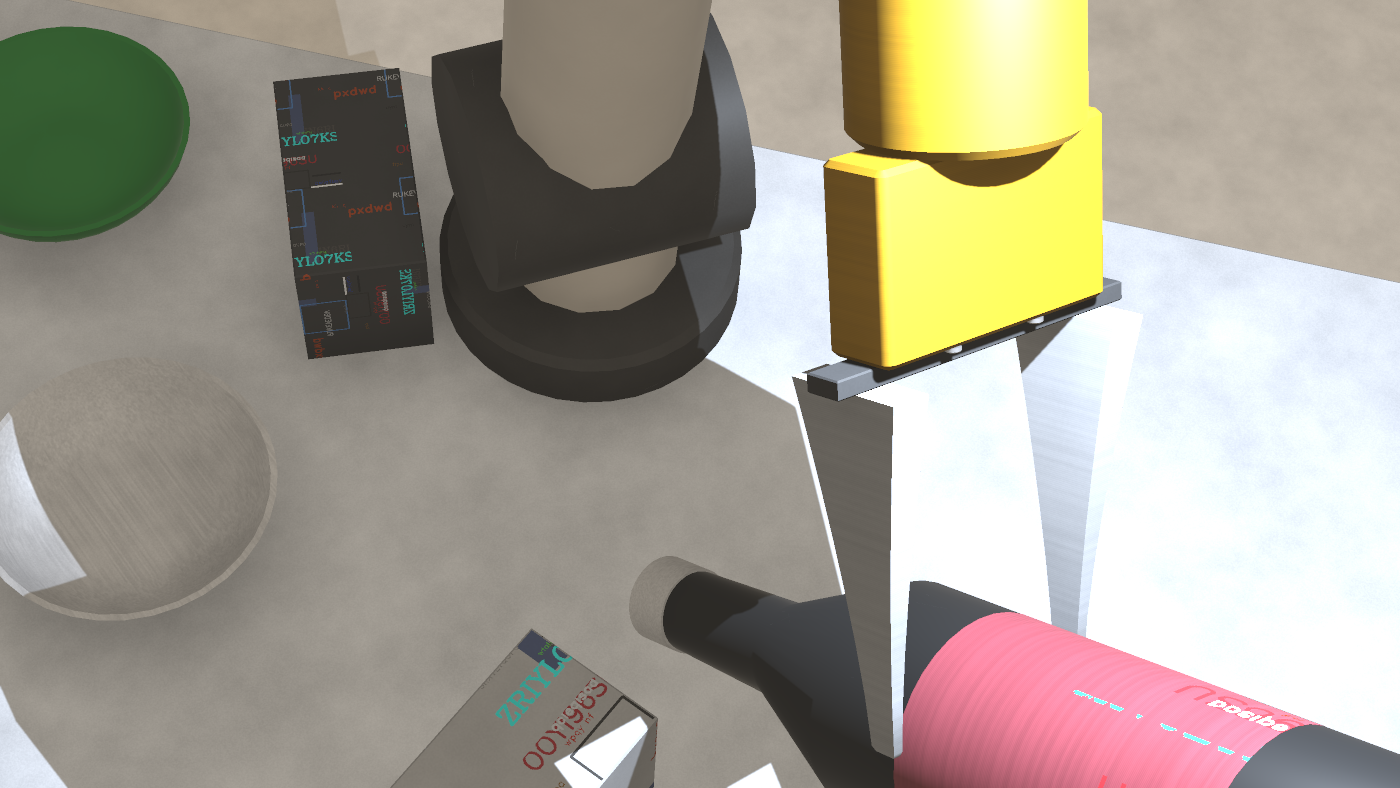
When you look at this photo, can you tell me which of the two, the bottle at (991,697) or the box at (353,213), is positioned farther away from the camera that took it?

box

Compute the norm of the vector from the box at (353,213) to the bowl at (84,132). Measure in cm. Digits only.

18.4

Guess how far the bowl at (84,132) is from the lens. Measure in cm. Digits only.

126.9

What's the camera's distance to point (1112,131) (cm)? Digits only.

232.3

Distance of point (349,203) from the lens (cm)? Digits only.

117.2

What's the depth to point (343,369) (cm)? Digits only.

120.7

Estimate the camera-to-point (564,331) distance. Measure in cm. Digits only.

118.2

